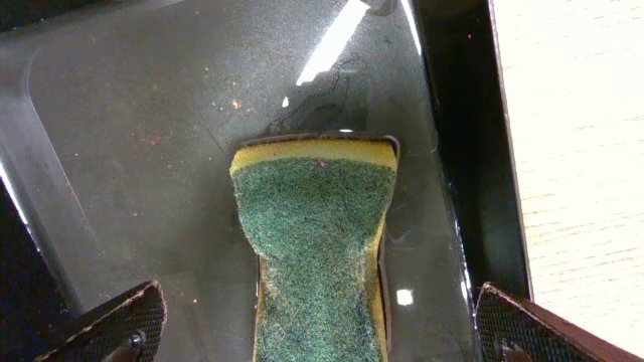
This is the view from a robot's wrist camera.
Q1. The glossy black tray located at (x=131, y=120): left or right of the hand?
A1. Left.

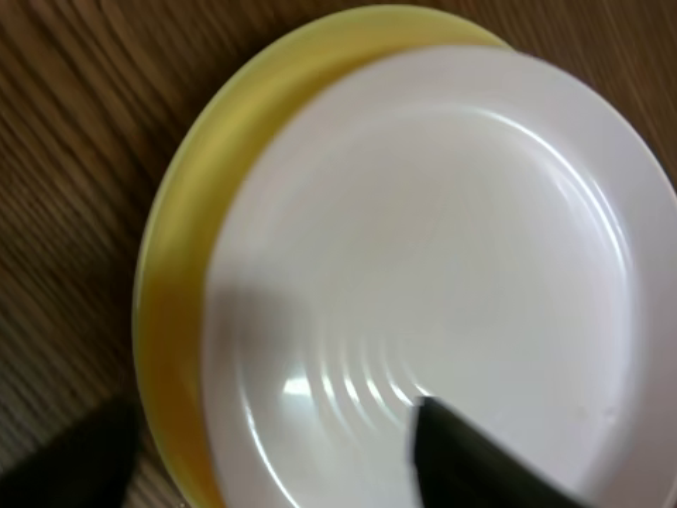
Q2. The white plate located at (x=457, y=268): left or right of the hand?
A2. Right.

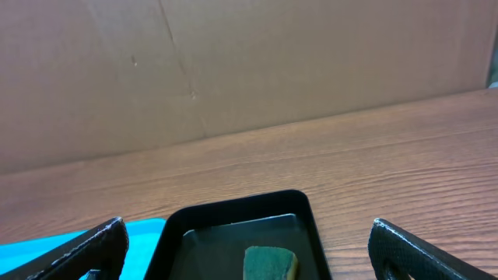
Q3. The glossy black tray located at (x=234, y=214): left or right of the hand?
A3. Left.

